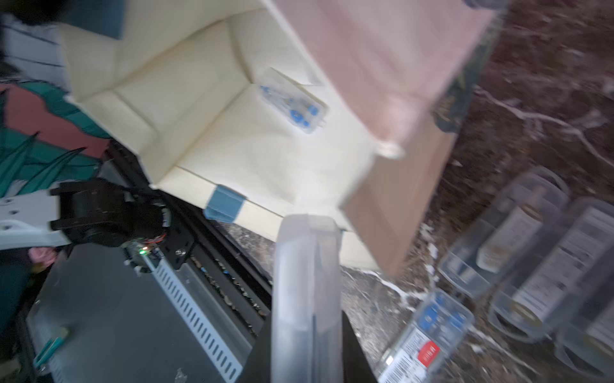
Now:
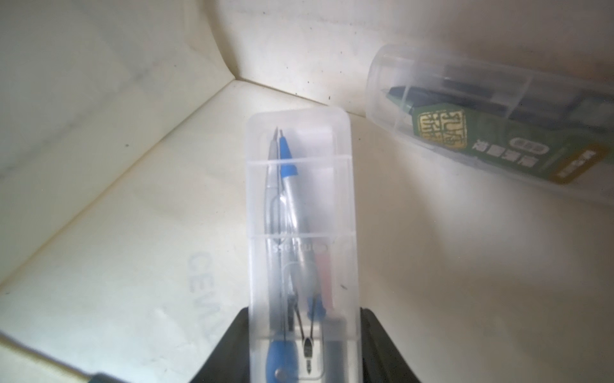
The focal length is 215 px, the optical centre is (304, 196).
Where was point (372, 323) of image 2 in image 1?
on the gripper
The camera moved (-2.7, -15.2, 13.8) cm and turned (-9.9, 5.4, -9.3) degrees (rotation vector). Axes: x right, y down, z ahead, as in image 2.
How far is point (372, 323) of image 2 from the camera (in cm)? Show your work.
In image 1: it moves with the camera, so can't triangulate
Estimated depth ≈ 8.2 cm
